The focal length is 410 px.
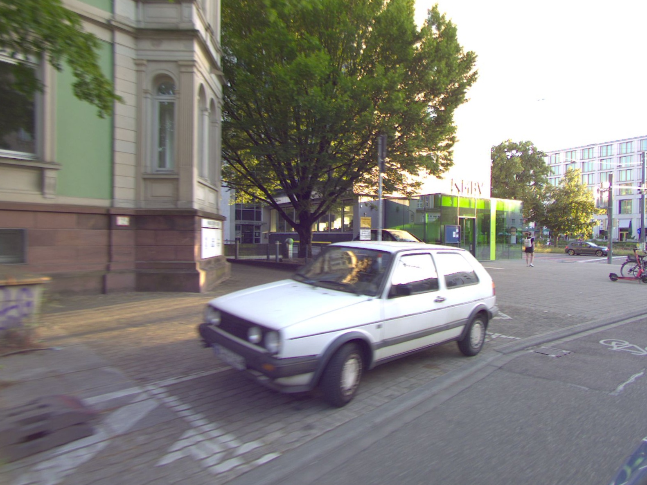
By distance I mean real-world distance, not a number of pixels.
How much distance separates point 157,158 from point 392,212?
18.5 metres

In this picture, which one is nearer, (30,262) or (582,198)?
(30,262)

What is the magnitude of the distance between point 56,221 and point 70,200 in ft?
1.62

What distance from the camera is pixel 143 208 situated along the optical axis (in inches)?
358

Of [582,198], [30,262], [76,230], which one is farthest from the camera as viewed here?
[582,198]

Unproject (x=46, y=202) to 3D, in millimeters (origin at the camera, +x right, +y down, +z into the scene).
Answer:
(-5416, -762, 8017)

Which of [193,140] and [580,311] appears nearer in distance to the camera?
[580,311]

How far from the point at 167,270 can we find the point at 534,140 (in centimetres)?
6361

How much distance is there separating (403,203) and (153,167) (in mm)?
18818

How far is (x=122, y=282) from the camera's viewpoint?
8826mm

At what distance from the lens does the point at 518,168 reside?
57258mm

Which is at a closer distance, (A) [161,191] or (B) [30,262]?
(B) [30,262]

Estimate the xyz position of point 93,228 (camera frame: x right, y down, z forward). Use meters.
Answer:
(-4.84, -0.28, 8.63)

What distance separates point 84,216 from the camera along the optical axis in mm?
8500

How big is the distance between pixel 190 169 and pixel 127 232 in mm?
1916

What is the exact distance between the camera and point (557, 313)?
26.4 ft

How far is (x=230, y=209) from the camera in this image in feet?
115

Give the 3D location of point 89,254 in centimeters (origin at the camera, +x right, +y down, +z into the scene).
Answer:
(-489, 23, 858)

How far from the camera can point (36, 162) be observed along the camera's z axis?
7794 mm

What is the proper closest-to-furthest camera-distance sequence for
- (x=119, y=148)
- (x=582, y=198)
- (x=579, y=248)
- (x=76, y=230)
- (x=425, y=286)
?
(x=425, y=286), (x=76, y=230), (x=119, y=148), (x=579, y=248), (x=582, y=198)

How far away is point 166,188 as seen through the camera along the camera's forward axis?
30.6ft

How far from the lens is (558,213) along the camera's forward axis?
2167 inches

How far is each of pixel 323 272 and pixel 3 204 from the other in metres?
6.55
